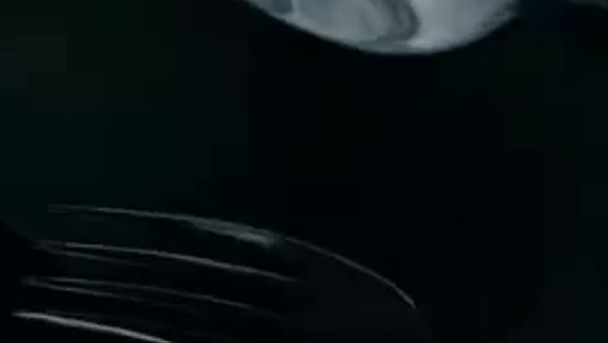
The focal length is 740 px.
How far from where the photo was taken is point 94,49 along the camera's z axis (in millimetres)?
110

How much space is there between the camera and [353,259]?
0.114 metres

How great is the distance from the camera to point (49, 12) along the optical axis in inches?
4.30

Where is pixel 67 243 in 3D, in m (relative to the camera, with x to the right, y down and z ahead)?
(-0.037, 0.011, 0.113)

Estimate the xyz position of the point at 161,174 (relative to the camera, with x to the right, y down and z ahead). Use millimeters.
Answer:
(-22, 1, 113)

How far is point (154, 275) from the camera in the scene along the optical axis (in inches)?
4.44

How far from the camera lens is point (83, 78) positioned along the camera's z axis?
0.364 feet

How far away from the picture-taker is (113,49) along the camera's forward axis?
11.1 centimetres

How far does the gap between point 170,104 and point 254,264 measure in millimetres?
27

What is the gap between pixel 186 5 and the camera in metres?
0.110

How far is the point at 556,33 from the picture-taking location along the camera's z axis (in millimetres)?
110

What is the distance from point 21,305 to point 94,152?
26 mm

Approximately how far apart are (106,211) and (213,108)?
2.3cm

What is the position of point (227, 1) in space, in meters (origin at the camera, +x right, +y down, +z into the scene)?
(-0.011, -0.024, 0.110)

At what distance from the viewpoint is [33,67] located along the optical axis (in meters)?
0.110

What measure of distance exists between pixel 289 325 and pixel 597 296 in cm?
4.7
